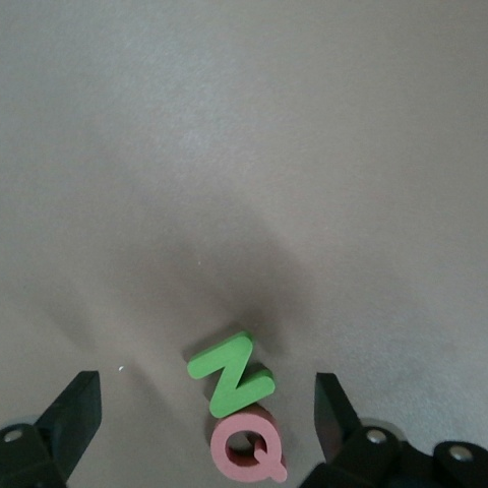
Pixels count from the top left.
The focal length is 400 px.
Input: Relative to my gripper, is the pink letter on the left or the right? Format: JSON
Output: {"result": "right"}
Input: In its own camera frame, must the tool tip rise or drop to point straight at the pink letter? Format: JSON
Output: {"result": "down"}
Input: What's the range from the camera to the pink letter, in inches? A rough figure will do. Format: JSON
Output: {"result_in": 7}
